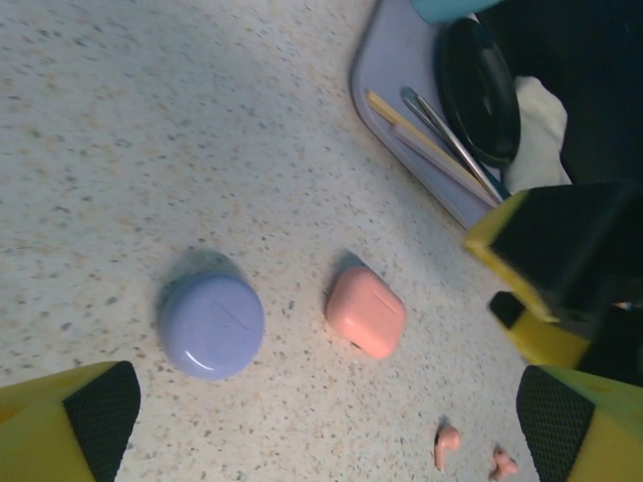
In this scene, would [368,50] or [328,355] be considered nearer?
[328,355]

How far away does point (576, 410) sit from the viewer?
0.075m

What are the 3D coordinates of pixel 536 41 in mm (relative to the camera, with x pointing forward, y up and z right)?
(453, 233, 251)

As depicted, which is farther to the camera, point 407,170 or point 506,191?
point 506,191

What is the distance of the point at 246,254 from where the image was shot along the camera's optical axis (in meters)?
0.211

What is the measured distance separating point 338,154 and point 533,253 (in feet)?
0.489

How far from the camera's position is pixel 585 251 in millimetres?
145

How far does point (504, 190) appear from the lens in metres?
0.394

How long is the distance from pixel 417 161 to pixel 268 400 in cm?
21.7

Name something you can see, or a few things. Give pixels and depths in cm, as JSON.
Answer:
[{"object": "round lilac case", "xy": [212, 325], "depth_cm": 17.3}]

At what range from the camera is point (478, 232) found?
0.182 meters

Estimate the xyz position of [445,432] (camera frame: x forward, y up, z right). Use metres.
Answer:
(0.298, -0.147, 0.095)

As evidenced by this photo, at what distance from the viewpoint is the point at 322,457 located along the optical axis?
227 millimetres

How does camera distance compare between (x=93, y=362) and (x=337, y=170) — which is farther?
(x=337, y=170)

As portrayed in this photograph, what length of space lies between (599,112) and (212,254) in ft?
1.780

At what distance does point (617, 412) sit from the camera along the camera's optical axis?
0.068m

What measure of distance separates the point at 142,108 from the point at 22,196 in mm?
64

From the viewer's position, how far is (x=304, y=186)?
244 mm
